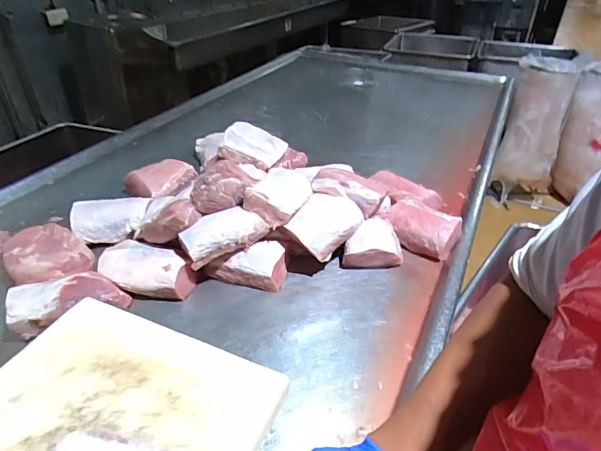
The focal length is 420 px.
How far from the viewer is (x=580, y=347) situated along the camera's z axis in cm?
21.3

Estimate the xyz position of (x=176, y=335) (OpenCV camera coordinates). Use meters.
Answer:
(-0.149, 0.133, 0.514)

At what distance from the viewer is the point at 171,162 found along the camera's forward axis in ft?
3.935

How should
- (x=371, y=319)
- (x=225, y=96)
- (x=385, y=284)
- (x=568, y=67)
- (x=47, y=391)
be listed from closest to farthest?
(x=47, y=391)
(x=371, y=319)
(x=385, y=284)
(x=225, y=96)
(x=568, y=67)

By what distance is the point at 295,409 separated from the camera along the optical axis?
2.062 feet

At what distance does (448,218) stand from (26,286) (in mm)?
859

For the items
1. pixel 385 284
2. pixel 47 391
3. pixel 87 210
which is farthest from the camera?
pixel 87 210

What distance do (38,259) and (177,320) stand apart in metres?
0.307

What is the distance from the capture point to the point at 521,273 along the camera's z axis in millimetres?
376

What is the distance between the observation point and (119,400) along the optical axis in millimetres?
449

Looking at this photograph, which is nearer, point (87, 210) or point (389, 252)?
point (389, 252)

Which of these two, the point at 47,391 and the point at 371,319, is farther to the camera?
the point at 371,319

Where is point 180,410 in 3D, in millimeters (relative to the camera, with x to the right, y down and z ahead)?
(-124, 192, 441)

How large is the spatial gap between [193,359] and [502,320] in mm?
331

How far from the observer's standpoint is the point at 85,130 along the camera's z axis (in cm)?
203.8

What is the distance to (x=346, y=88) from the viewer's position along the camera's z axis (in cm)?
213.7

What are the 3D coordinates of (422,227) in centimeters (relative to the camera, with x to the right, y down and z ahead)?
(26.7, 0.4, 92.4)

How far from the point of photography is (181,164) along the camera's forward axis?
1.189 m

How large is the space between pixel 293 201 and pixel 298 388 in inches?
19.98

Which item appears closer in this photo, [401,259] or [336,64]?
[401,259]

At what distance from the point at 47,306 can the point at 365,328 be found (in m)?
0.557

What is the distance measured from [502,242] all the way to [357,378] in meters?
0.757

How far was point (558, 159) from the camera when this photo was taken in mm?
2497
